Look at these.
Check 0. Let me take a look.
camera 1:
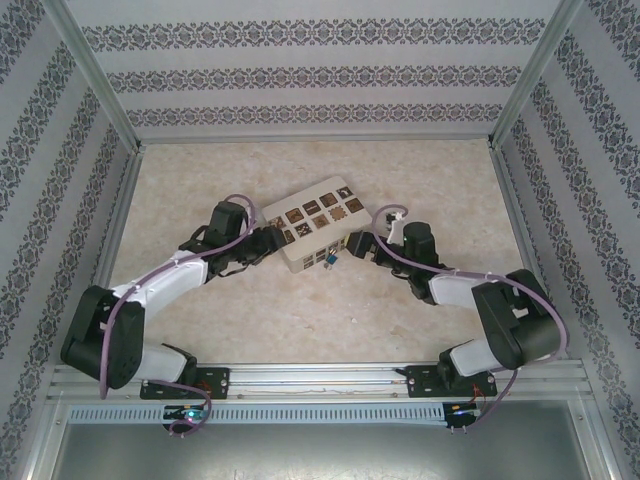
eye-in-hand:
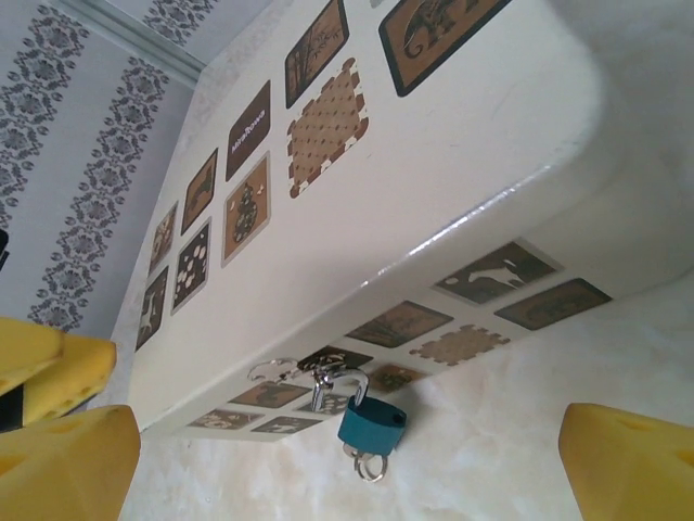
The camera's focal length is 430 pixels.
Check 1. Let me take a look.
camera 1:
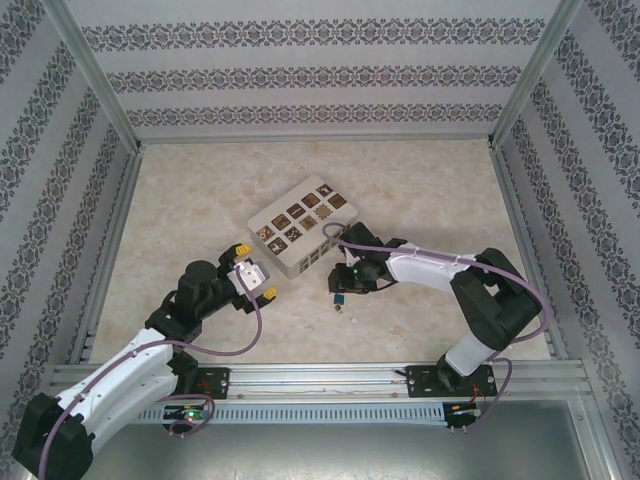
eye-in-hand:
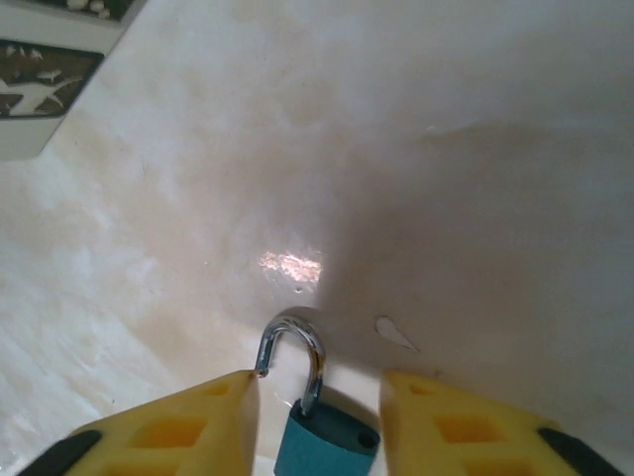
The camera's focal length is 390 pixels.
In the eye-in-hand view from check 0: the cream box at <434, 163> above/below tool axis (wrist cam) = 5.0 cm up
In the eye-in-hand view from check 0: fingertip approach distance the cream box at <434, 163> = 3.4 cm
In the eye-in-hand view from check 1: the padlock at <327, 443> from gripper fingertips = 1.6 cm
